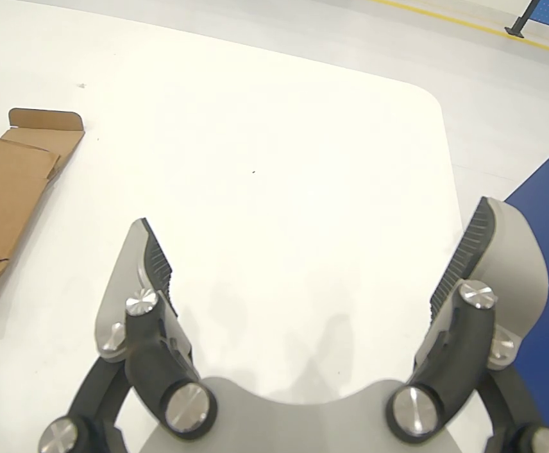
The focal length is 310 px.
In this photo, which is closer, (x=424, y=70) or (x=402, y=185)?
(x=402, y=185)

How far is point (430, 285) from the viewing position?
27.0 cm

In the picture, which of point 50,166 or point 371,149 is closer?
point 50,166

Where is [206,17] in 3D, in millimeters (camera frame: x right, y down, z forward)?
(-443, -1420, 1981)

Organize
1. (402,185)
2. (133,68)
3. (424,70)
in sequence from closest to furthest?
(402,185), (133,68), (424,70)

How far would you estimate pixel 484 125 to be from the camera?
1.587 metres

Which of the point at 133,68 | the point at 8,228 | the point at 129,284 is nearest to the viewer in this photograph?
the point at 129,284

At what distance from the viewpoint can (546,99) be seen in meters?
1.788

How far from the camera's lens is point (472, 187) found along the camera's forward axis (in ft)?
4.364

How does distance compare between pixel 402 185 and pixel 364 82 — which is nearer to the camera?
pixel 402 185

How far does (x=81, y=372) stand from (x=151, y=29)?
47.8cm

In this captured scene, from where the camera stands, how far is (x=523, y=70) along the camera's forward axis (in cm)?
197.8

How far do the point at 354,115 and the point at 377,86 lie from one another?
8.7 cm

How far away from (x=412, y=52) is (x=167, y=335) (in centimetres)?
247.7

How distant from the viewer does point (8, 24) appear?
444mm

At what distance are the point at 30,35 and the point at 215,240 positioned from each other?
45.3 cm

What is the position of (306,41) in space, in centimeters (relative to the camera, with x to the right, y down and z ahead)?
(23.5, -123.3, 192.0)

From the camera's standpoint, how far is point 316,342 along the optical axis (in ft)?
0.784

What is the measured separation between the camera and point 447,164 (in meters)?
0.356

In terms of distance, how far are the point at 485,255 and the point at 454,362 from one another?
0.032 m

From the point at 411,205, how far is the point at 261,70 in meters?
0.285

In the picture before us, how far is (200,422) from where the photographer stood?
0.056 m

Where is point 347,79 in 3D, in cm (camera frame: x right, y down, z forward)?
(11.6, -22.2, 43.6)
